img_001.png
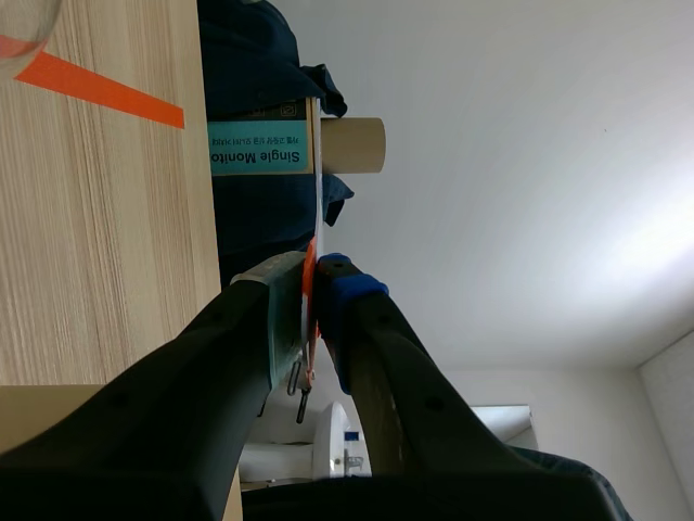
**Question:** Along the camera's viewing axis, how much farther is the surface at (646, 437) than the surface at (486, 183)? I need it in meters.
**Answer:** 0.95

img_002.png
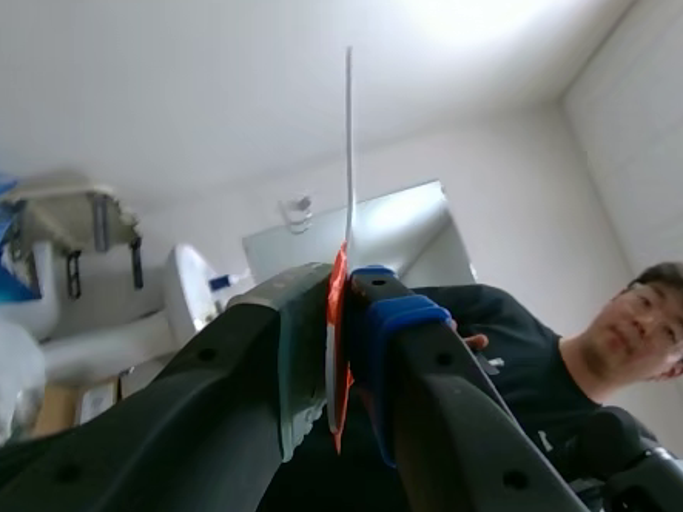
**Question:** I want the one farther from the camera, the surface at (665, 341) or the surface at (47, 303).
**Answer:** surface at (47, 303)

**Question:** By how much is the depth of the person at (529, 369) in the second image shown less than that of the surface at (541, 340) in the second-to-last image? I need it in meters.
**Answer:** 1.04

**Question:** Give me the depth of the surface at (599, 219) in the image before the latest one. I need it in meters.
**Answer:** 1.33

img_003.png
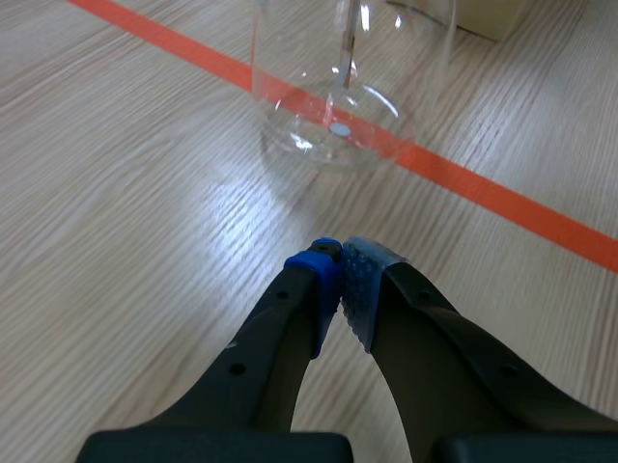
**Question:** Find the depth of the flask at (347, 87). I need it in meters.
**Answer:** 0.24

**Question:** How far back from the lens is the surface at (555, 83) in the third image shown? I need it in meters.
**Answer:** 0.25

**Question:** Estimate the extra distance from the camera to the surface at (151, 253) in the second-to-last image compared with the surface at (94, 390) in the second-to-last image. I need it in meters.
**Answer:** 0.35

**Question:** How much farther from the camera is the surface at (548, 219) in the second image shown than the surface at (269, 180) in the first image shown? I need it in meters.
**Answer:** 1.97

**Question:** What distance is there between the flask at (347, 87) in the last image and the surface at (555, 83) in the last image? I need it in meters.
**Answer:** 0.14

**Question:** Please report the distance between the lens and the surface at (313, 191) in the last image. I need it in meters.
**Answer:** 0.20

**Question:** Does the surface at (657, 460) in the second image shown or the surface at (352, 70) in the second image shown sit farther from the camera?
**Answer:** surface at (352, 70) in the second image shown

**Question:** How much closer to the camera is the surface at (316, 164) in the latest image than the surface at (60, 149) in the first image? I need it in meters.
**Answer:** 0.04

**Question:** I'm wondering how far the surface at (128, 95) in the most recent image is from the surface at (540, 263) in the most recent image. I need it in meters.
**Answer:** 0.25

